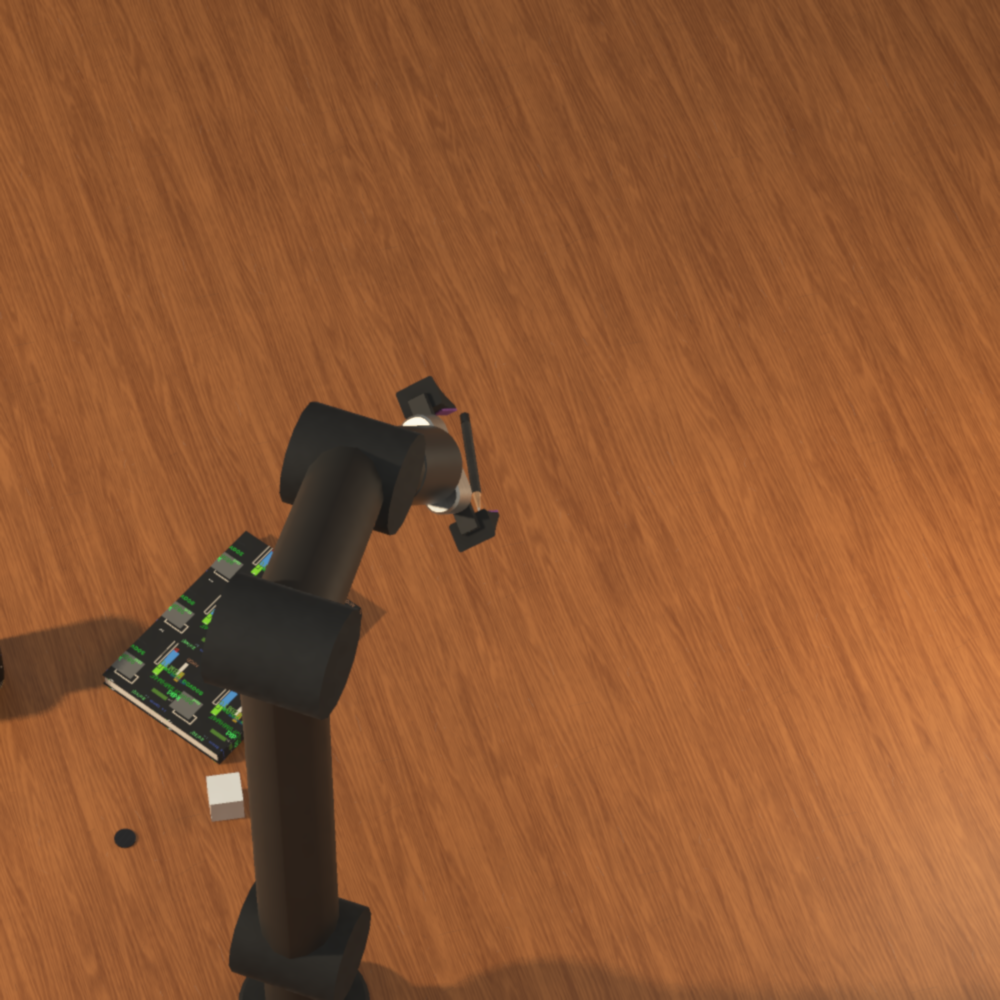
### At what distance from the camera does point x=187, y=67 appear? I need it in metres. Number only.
4.47

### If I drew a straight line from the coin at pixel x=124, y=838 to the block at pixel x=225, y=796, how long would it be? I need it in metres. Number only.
0.11

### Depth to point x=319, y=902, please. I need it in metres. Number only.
3.56

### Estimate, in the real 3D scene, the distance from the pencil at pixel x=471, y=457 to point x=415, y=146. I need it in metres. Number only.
0.72

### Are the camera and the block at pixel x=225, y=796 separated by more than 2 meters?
Yes

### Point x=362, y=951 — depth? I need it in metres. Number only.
3.71

